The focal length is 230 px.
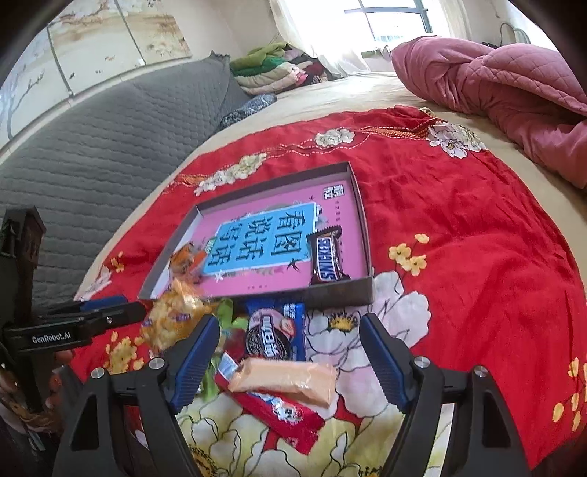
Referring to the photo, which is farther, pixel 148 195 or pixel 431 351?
pixel 148 195

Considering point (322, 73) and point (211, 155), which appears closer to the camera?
point (211, 155)

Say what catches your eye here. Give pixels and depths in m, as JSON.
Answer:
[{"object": "orange wafer pack", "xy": [284, 380], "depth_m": 0.141}]

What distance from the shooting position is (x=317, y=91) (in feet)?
3.479

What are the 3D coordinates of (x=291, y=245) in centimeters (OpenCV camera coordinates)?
(0.0, -1.4, 27.3)

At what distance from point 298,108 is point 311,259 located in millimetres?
865

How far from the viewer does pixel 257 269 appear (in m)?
0.264

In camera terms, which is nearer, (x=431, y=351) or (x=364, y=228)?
(x=431, y=351)

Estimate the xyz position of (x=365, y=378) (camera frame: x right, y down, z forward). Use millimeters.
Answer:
(55, 89, 143)

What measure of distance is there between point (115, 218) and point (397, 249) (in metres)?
0.851

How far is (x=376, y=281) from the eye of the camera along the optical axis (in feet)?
0.658

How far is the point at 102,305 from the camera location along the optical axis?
177 millimetres

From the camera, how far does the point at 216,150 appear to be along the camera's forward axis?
0.688 meters

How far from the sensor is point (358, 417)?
0.121m

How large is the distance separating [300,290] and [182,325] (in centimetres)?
11.1

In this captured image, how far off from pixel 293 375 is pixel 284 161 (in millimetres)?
406

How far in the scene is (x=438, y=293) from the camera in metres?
0.158

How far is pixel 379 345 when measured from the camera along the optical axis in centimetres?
8.6
